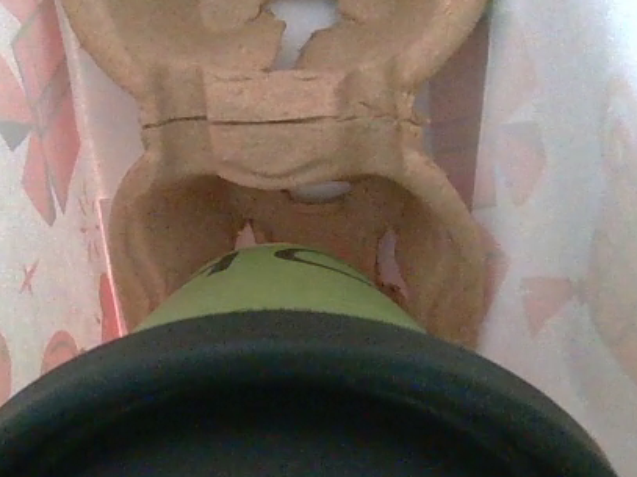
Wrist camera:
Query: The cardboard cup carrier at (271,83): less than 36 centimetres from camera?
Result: yes
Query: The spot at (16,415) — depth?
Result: ~5.6 centimetres
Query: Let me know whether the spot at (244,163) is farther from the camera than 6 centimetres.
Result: yes
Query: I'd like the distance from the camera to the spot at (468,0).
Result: ~15.1 centimetres
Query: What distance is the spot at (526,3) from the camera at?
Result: ~15.3 centimetres
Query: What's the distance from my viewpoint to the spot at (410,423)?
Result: ~6.2 centimetres
